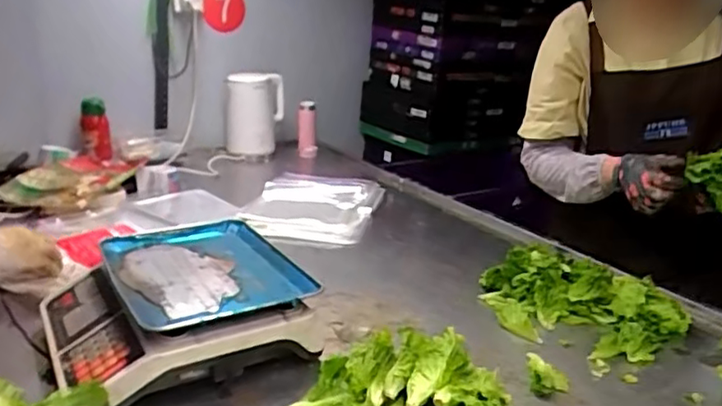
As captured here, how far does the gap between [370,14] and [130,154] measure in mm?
1421

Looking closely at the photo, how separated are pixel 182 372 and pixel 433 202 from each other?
1055 millimetres

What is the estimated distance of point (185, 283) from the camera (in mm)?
872

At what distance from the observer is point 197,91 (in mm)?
2155

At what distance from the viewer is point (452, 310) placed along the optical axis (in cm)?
100.9

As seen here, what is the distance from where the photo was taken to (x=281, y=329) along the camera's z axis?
0.81m

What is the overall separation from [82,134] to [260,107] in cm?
54.3

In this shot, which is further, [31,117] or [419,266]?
[31,117]

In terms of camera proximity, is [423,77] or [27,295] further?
[423,77]

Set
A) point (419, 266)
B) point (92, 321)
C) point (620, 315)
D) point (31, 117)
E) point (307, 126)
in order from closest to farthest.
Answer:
point (92, 321) → point (620, 315) → point (419, 266) → point (31, 117) → point (307, 126)

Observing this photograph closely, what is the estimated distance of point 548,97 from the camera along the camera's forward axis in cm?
109.2

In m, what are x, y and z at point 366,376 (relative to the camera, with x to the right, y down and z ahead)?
(0.007, 0.214, 0.763)

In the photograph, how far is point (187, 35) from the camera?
2.06m

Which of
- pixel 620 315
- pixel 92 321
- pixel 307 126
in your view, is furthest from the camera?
pixel 307 126

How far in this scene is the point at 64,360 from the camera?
783 millimetres

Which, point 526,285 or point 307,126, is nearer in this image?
point 526,285

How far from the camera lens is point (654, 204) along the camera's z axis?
0.92m

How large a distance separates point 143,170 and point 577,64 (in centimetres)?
121.6

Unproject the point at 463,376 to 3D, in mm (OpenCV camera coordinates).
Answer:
(121, 205, 726)

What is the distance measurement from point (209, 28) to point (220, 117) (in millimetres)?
303

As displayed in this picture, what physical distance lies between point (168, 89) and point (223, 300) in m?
1.41

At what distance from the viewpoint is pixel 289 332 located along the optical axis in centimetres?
81.3

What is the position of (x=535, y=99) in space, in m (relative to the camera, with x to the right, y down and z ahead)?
(0.318, -0.188, 1.121)
